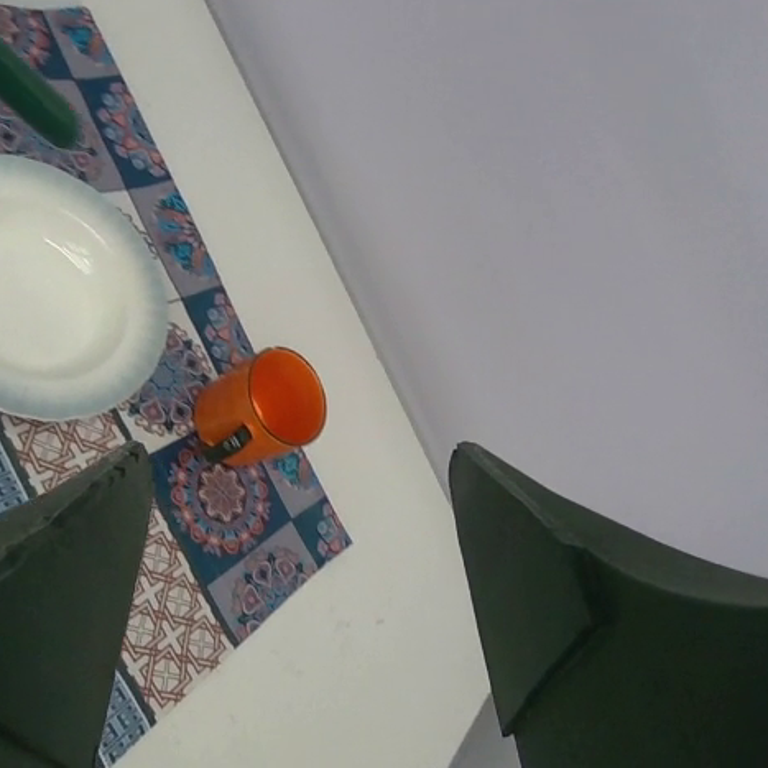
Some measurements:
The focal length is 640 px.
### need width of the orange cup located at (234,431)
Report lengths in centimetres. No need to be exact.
8 centimetres.

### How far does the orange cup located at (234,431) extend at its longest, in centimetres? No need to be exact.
11 centimetres.

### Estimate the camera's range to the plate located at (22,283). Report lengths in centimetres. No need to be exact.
49 centimetres.

